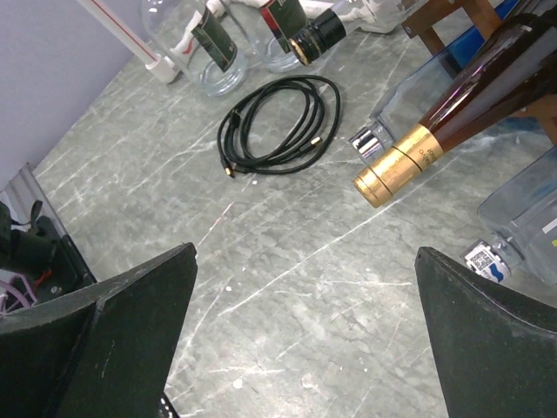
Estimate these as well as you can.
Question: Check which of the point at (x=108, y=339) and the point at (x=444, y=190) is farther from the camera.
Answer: The point at (x=444, y=190).

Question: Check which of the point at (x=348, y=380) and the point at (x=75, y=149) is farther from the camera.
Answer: The point at (x=75, y=149).

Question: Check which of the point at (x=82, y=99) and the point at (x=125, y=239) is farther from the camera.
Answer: The point at (x=82, y=99).

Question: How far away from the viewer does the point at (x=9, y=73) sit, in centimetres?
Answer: 75 centimetres.

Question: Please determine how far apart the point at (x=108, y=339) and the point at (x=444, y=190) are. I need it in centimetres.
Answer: 36 centimetres.

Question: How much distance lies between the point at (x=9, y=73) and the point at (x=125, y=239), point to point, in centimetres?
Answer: 43 centimetres.

